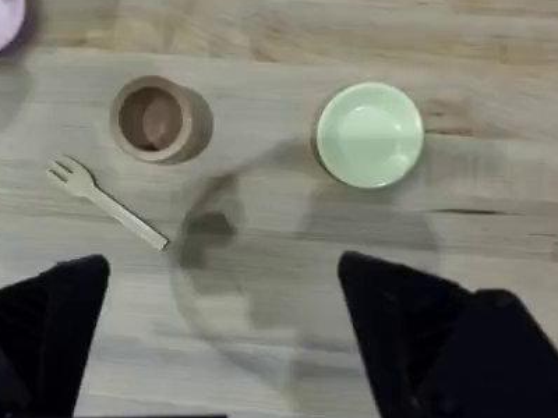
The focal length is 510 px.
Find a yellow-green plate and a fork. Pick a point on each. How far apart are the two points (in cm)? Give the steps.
Yellow-green plate: at (370, 131), depth ≈ 39.3 cm
Fork: at (71, 176), depth ≈ 41.3 cm
Difference across the image ≈ 23.8 cm
Depth difference = 41.3 - 39.3 = 2.0 cm
Total distance = √(difference across the image² + depth difference²) = √(23.8² + 2.0²) = 23.9 cm
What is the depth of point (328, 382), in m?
0.418
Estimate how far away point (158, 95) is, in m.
0.373
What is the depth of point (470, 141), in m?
0.396
